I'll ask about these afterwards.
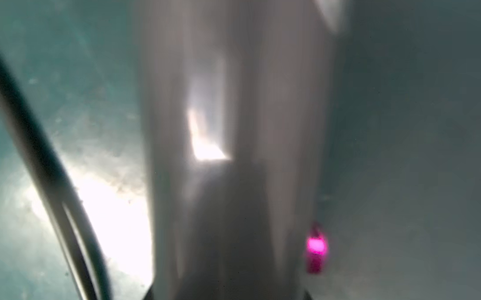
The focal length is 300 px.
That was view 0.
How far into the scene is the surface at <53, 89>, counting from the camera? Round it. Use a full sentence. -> Along the camera's viewing axis, the surface at <53, 89> is 3 in out.
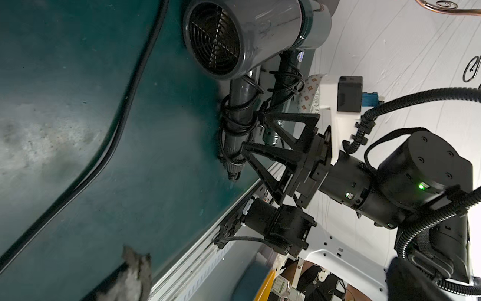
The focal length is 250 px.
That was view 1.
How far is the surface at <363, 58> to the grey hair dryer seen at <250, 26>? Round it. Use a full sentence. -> distance from the surface at <363, 58> to the grey hair dryer seen at <250, 26> is roughly 21 in
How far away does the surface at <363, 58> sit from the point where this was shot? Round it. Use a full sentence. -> The picture puts the surface at <363, 58> at a depth of 24 in.
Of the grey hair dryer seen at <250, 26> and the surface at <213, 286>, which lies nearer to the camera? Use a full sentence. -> Looking at the grey hair dryer seen at <250, 26> and the surface at <213, 286>, what sits nearer the lens is the grey hair dryer seen at <250, 26>.
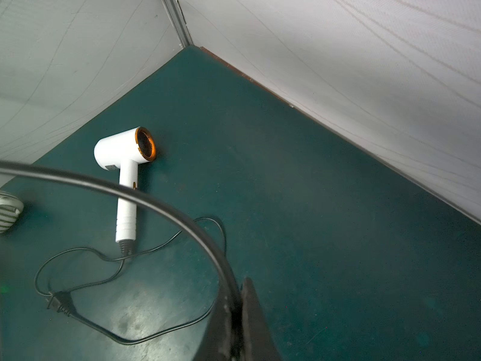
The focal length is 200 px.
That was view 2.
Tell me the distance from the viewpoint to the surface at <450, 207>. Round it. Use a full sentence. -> The range from the camera to the surface at <450, 207> is 13 in.
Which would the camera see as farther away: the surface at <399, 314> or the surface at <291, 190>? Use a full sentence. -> For the surface at <399, 314> versus the surface at <291, 190>, the deeper object is the surface at <291, 190>.
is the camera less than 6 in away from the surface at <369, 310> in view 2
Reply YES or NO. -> NO
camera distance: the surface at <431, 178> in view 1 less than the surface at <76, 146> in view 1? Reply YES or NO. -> NO
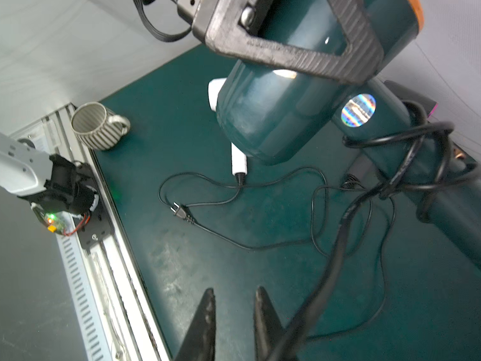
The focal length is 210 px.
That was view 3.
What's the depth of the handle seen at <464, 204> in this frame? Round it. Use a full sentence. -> The z-distance from the camera to the handle seen at <464, 204> is 5 in.
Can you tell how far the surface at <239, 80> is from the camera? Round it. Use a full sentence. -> Judging by eye, the surface at <239, 80> is 5 in from the camera.
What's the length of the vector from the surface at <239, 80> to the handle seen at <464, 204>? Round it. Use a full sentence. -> The vector from the surface at <239, 80> to the handle seen at <464, 204> has a length of 6 in.
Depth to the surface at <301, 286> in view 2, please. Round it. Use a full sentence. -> The surface at <301, 286> in view 2 has a depth from the camera of 13 in.
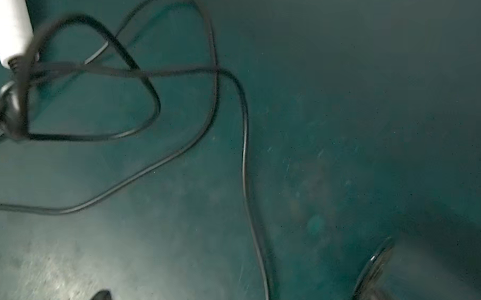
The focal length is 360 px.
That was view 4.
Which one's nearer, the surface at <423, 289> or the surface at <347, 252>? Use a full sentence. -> Comparing how far the surface at <423, 289> and the surface at <347, 252> are from the camera, the nearer is the surface at <423, 289>.
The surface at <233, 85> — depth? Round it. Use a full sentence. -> The depth of the surface at <233, 85> is 14 in.
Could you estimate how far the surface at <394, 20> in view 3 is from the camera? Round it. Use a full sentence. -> Measured from the camera, the surface at <394, 20> in view 3 is 4 in away.
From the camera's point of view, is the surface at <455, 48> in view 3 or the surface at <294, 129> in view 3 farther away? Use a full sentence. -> Comparing the surface at <294, 129> in view 3 with the surface at <455, 48> in view 3, the object at greater depth is the surface at <455, 48> in view 3.
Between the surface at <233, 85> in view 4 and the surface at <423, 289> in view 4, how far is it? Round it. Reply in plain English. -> Straight-line distance, the surface at <423, 289> in view 4 to the surface at <233, 85> in view 4: 9 in.
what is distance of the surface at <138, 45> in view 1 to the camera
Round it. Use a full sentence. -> The camera sees the surface at <138, 45> in view 1 at a depth of 8 in.
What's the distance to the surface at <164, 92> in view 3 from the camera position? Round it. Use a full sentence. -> The surface at <164, 92> in view 3 lies at roughly 25 in from the camera.
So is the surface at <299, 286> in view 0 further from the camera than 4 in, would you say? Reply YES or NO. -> NO
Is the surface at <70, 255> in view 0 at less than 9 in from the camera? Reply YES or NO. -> YES
